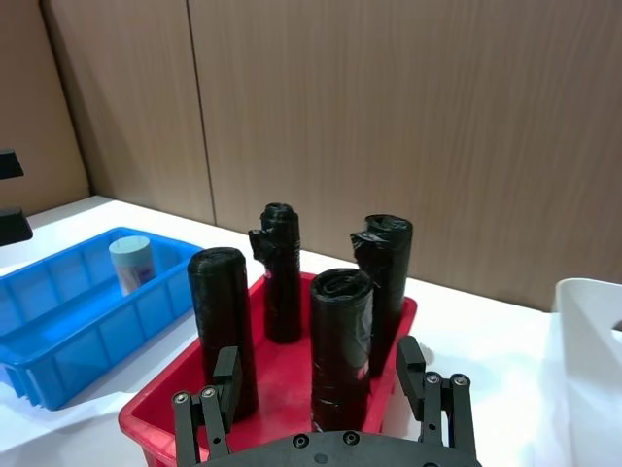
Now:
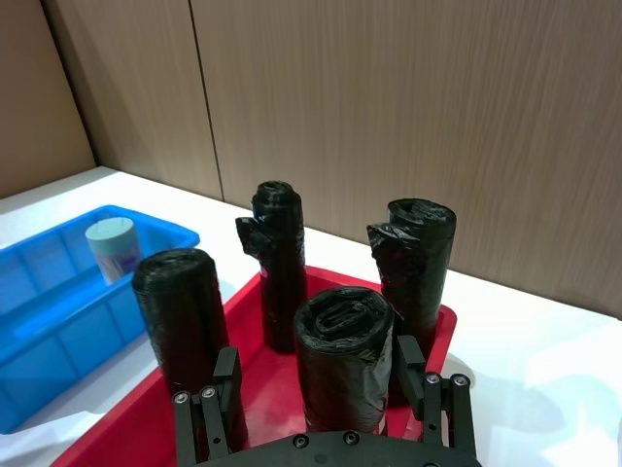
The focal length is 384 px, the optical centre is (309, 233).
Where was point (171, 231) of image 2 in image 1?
[180, 247]
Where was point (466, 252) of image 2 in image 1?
[426, 263]
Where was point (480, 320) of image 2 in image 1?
[438, 315]
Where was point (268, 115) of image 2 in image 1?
[260, 151]
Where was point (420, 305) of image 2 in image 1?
[390, 291]
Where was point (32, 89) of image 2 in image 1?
[38, 126]
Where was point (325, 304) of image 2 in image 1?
[328, 277]
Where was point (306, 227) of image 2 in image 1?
hidden
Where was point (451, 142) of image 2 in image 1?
[410, 175]
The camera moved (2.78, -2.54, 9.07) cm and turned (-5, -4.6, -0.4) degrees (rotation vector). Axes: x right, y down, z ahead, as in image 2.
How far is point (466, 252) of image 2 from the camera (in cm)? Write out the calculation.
Match in image 1: (426, 263)
Lens distortion: small
Without the rotation = (426, 263) rotated by (5, 4.6, 0.4) degrees = (460, 231)
Shift in y = 231 − 252 = -21 px
Pixels from centre = 231 − 233 = -2 px
Depth = (focal length × move down − pixels from centre × move ahead) / shift = (384 × (-2.54) − (-2) × 9.07) / (-21) = (-975.36 − (-18.14)) / (-21) = -957.22 / (-21) = 45.6 cm
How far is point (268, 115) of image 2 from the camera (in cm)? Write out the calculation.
Match in image 1: (260, 151)
Lens distortion: small
Without the rotation = (260, 151) rotated by (5, 4.6, 0.4) degrees = (291, 116)
Shift in x = 291 − 268 = 23 px
Pixels from centre = 291 − 309 = -18 px
Depth = (focal length × move right − pixels from centre × move ahead) / shift = (384 × 2.78 − (-18) × 9.07) / 23 = (1067.52 − (-163.26)) / 23 = 1230.78 / 23 = 53.5 cm
